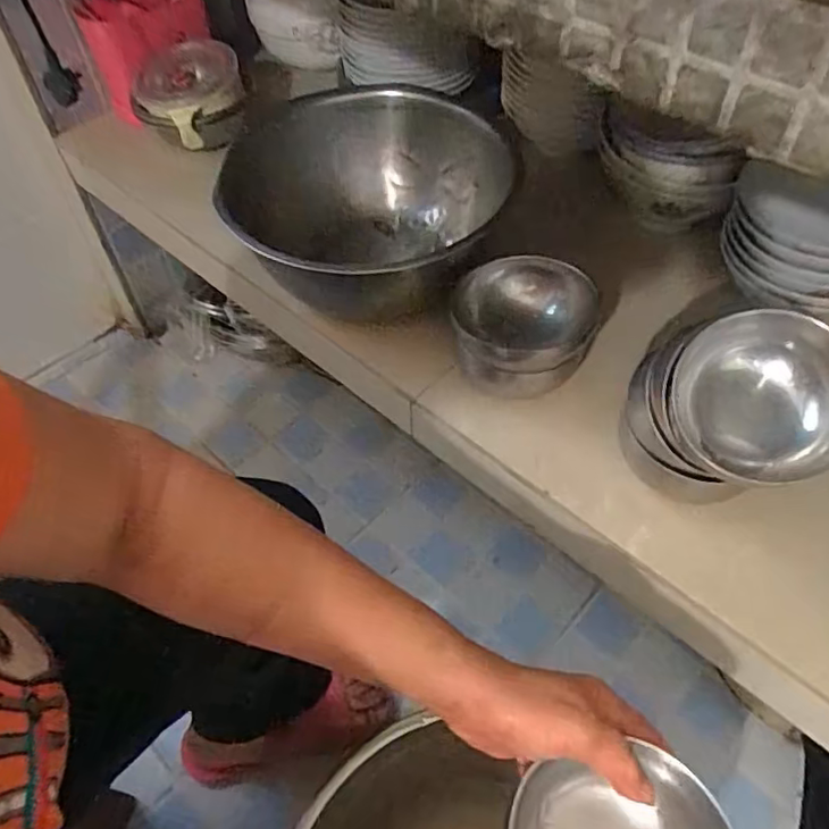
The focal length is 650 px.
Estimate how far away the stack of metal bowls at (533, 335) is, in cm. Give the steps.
Edge pixels: (450, 321), (600, 321)
Physical size ≈ 12.9 cm
Apparent size = 600 - 450 = 150 px
Depth = focal length * physical size / apparent size = 650 * 12.9 / 150 = 55.9 cm
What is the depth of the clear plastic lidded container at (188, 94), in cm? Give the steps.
Edge pixels: (131, 94), (245, 94)
Physical size ≈ 14.1 cm
Apparent size = 245 - 131 = 114 px
Depth = focal length * physical size / apparent size = 650 * 14.1 / 114 = 80.4 cm
